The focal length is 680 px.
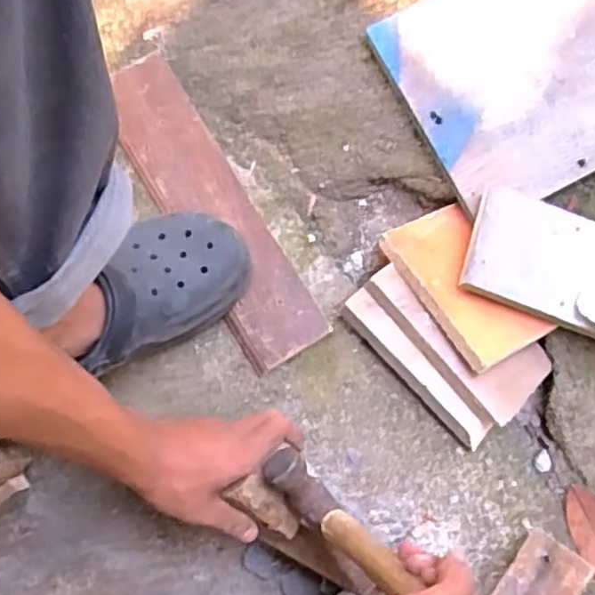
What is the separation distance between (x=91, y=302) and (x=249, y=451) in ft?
0.568

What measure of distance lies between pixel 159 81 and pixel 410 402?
0.421m

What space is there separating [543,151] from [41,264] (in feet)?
1.644

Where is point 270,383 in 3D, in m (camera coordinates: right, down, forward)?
(-0.026, 0.084, 0.674)

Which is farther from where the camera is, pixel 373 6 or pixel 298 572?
pixel 373 6

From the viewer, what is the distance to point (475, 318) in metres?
0.642

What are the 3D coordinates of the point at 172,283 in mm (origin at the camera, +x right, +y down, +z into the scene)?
(-110, -13, 616)

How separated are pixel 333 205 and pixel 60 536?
1.377 ft

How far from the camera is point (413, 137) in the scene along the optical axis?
727 mm

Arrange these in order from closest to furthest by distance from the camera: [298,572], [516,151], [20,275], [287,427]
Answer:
[20,275]
[287,427]
[298,572]
[516,151]

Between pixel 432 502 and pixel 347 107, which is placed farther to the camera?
pixel 347 107

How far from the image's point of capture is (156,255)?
24.70 inches

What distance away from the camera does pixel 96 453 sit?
442 millimetres

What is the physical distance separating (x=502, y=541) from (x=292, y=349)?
0.271 m

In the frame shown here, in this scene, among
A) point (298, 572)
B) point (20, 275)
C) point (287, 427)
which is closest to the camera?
point (20, 275)

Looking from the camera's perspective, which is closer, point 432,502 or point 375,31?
point 432,502

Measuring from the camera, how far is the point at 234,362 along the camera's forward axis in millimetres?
677

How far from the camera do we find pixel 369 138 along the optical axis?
72.9 centimetres

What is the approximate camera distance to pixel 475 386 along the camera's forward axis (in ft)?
2.101

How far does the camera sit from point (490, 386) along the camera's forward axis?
0.654 m

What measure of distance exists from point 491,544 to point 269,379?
26.3cm

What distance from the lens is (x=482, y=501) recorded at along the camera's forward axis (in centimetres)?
64.6

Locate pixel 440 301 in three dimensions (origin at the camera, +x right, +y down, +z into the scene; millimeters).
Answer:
(137, 3, 647)
